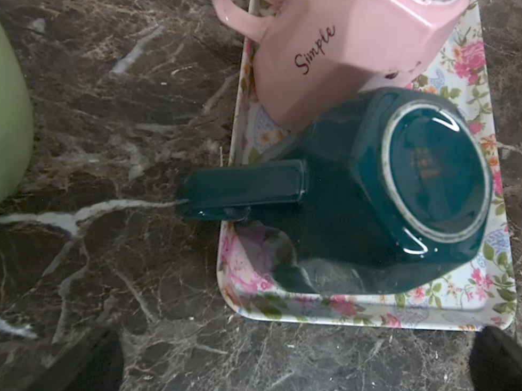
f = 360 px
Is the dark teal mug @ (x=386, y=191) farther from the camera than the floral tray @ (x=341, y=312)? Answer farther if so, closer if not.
closer
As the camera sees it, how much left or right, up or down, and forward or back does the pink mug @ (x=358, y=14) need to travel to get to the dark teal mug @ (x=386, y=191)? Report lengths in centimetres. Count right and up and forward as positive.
(+0, -6, -4)
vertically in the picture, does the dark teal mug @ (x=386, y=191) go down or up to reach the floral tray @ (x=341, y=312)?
down
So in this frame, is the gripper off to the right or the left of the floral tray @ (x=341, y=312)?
left
